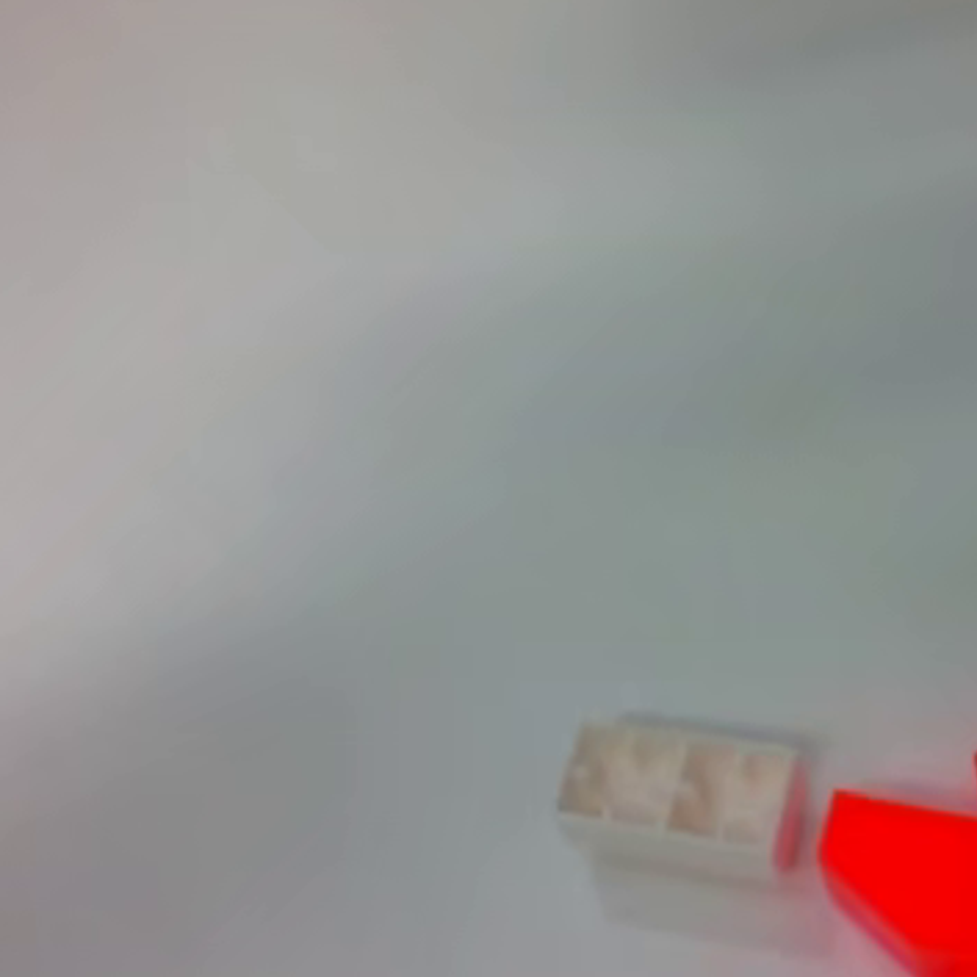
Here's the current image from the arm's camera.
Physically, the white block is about 0.03 metres in length.
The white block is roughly 0.02 metres across.
